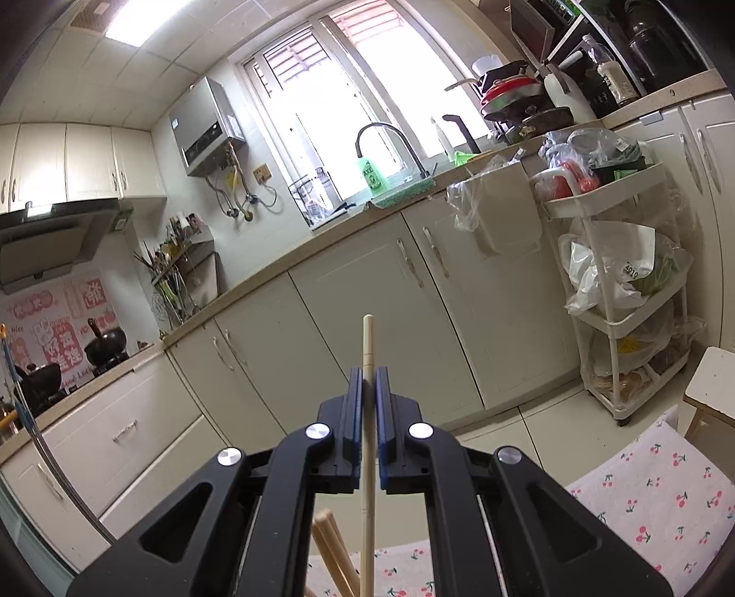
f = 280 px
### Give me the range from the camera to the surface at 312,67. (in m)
That's 1.206 m.

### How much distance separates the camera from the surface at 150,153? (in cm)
It's 130.9 cm away.

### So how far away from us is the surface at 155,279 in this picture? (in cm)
Around 139.0 cm.

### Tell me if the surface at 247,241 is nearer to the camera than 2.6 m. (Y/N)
Y

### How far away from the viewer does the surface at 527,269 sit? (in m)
Estimated at 0.669 m.

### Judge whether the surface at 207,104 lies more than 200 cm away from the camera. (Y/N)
N

